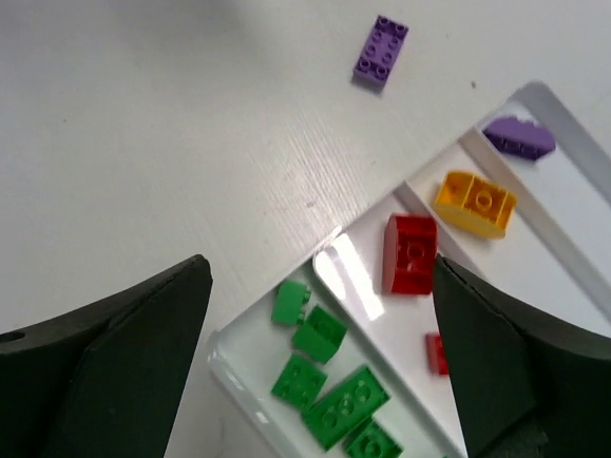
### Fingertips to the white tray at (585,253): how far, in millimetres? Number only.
320

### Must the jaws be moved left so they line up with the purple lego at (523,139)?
no

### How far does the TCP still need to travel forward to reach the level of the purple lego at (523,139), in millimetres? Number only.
196

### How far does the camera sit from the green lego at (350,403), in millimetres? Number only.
316

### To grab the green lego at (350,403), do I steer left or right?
right

